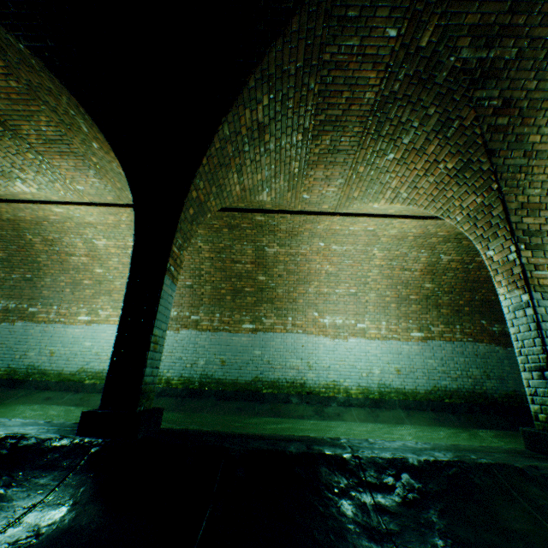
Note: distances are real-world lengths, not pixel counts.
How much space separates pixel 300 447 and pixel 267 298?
5.69m

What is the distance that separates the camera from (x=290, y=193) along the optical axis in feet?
19.1

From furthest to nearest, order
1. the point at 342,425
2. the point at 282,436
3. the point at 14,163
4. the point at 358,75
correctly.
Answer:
1. the point at 342,425
2. the point at 14,163
3. the point at 358,75
4. the point at 282,436

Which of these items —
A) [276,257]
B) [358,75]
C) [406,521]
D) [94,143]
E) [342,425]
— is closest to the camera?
[406,521]

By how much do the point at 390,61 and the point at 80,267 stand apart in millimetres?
9242

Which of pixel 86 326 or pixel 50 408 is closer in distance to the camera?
pixel 50 408

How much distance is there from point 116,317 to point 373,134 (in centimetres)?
829

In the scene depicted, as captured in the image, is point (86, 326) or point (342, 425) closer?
point (342, 425)

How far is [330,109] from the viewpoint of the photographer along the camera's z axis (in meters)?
4.02

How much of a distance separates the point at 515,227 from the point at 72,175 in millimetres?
7798

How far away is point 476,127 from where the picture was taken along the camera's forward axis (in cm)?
348

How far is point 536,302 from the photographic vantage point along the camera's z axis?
3344 millimetres

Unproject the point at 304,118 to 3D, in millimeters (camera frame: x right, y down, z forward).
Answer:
(460, -2353, 4148)

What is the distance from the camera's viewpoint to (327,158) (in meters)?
4.93

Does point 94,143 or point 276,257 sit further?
point 276,257

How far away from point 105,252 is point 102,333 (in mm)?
2431

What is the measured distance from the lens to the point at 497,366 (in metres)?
7.82

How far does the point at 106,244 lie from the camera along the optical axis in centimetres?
805

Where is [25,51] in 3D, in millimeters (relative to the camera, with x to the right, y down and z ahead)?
(-2991, -2672, 3295)

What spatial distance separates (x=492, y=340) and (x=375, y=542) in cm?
851

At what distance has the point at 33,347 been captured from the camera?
8055mm

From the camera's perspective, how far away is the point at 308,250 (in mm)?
7871

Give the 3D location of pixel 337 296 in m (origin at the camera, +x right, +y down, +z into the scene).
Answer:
(1.94, 0.69, 8.34)
